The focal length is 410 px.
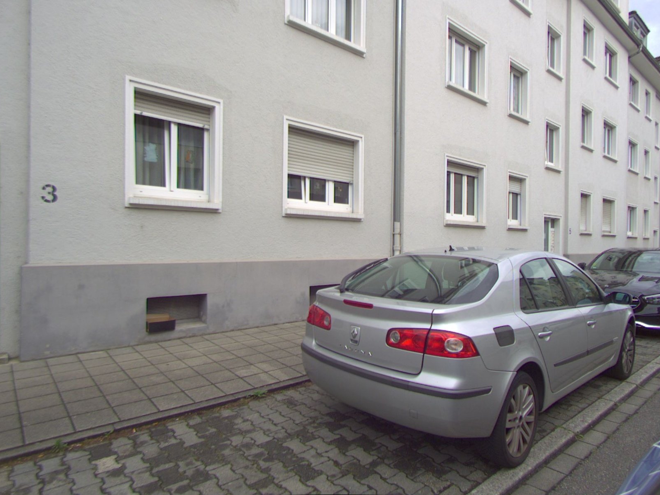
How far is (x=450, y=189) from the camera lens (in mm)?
9823

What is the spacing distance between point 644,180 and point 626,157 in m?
3.81

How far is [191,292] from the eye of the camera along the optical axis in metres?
5.73

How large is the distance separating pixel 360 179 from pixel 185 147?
10.8ft

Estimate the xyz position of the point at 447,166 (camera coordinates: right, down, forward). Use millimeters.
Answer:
(2688, -1794, 9320)

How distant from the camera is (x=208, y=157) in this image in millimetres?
6180

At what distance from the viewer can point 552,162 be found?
13800 mm

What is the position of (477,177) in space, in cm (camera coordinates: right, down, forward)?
(382, -174, 1057)

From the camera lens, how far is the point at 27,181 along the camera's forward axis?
4720mm

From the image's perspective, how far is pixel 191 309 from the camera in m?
6.01

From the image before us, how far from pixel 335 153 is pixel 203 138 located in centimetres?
256

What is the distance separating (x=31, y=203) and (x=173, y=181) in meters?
1.69

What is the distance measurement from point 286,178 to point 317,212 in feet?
2.81

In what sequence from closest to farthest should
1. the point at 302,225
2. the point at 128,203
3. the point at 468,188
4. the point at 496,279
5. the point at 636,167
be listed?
the point at 496,279, the point at 128,203, the point at 302,225, the point at 468,188, the point at 636,167

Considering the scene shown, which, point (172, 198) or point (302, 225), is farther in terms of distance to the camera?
point (302, 225)

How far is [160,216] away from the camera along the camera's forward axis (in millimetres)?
5559

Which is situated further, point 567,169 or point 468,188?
point 567,169

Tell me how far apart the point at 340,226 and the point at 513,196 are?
23.3 feet

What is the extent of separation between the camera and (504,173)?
11.1 meters

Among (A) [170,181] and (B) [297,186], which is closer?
(A) [170,181]

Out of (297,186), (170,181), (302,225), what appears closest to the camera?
(170,181)

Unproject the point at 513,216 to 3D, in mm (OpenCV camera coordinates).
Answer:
(5429, -879, 12016)

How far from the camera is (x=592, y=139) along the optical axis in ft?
50.9
